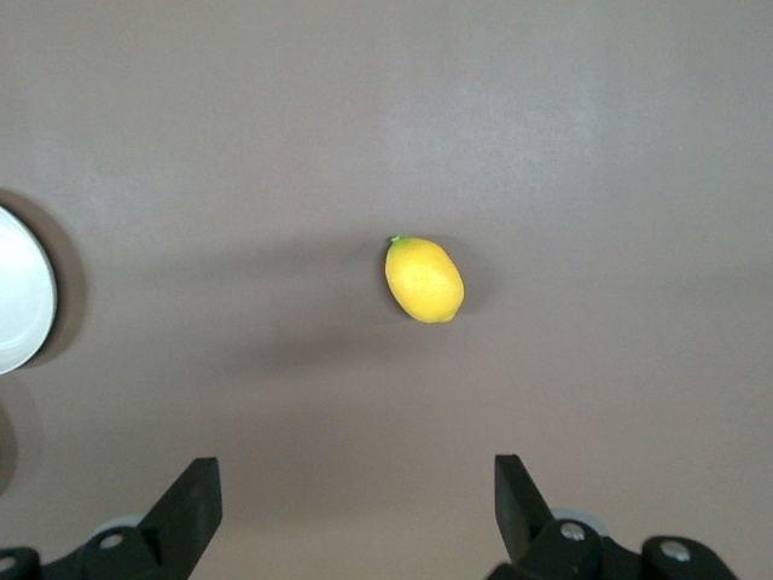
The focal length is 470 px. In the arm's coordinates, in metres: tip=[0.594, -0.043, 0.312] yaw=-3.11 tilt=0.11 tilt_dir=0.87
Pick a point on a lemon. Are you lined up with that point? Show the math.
Lemon: pixel (423, 277)
Going straight down, the gripper lands at: (396, 297)
Gap right in the image ≈ 0.026 m
Gap up in the image ≈ 0.021 m
Image right, in the arm's axes = (cos(yaw), sin(yaw)) = (cos(-3.11), sin(-3.11)) = (-1.000, -0.032)
Image up, in the arm's axes = (-sin(yaw), cos(yaw)) = (0.032, -1.000)
Move = gap right × image right + gap up × image up = 0.026 × (-1.000, -0.032) + 0.021 × (0.032, -1.000) = (-0.025, -0.022) m
Target = tip + move = (0.594, -0.043) + (-0.025, -0.022) = (0.569, -0.065) m
Length of the move = √((-0.025)² + (-0.022)²) = 0.033 m
Lined up (within 0.02 m)? 0.033 ≥ 0.02, so no
